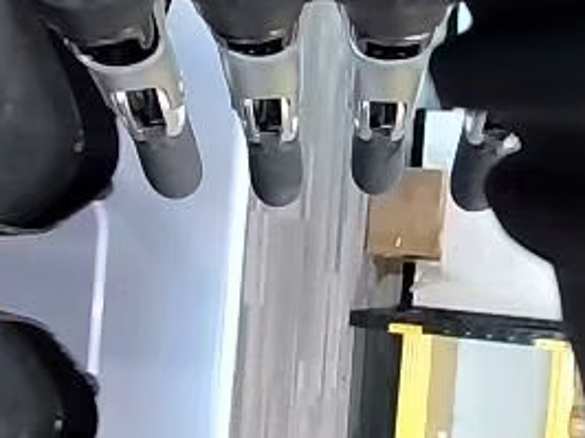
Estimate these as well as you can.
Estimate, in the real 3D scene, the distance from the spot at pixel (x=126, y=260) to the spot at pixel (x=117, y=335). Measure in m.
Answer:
0.042 metres
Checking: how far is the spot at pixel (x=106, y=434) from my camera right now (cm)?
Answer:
37.3 centimetres or so.
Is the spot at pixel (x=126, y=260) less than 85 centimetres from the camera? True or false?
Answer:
True.
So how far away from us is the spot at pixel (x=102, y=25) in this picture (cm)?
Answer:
It's about 11.1 centimetres away.
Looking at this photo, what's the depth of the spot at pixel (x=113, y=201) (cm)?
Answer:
It's roughly 39.0 centimetres from the lens.
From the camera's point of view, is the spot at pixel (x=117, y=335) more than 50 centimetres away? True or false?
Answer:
False.
